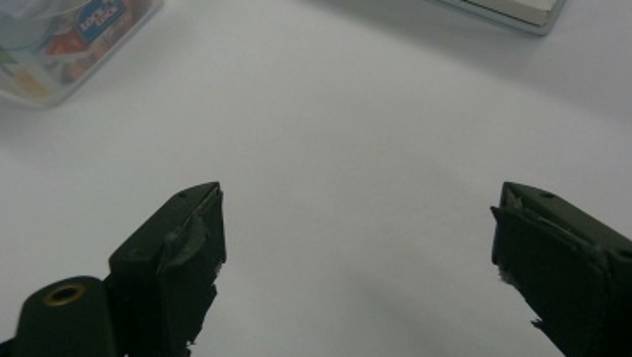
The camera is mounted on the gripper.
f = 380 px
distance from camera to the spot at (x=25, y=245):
0.182 m
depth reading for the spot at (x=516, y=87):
0.201 m
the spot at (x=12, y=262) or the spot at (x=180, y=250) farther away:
The spot at (x=12, y=262)
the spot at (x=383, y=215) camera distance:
0.172 m
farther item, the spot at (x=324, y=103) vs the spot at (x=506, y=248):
The spot at (x=324, y=103)
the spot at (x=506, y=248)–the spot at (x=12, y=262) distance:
0.209 m
